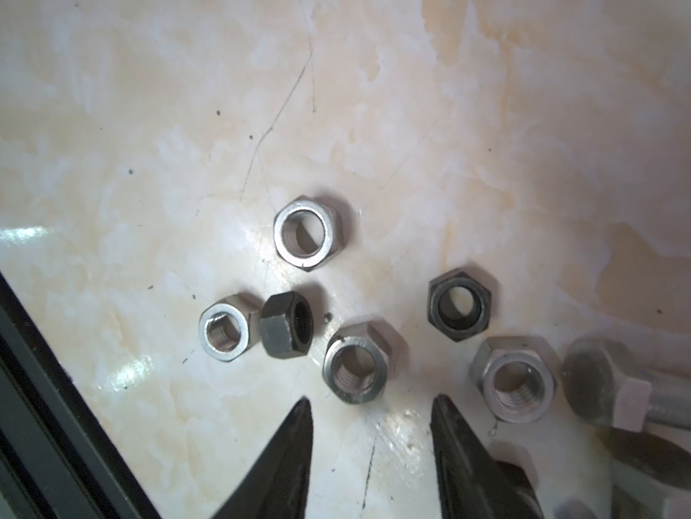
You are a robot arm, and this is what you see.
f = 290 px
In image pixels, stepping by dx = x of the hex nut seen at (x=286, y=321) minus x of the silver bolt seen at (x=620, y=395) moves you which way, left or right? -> left
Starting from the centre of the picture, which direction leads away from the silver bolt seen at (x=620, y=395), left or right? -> left
